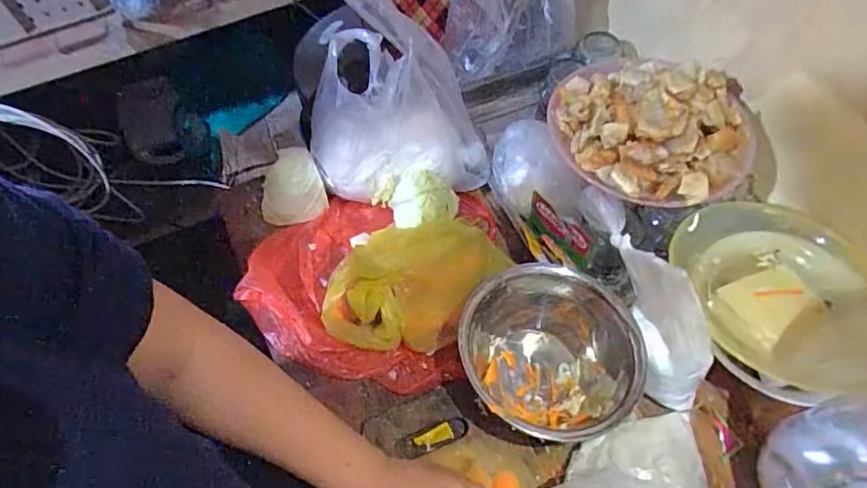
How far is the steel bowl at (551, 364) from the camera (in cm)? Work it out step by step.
Edges: (458, 350), (645, 351)
Real size ≈ 19.1 cm
Apparent size = √((645 − 458)² + (351 − 350)²) = 187 px
Focal length ≈ 520 px
Depth = focal length × real size / apparent size = 520 × 19.1 / 187 = 53.1 cm
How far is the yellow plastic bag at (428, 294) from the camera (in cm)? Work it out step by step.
Edges: (337, 265), (511, 264)
Real size ≈ 19.4 cm
Apparent size = √((511 − 337)² + (265 − 264)²) = 174 px
Depth = focal length × real size / apparent size = 520 × 19.4 / 174 = 58.0 cm
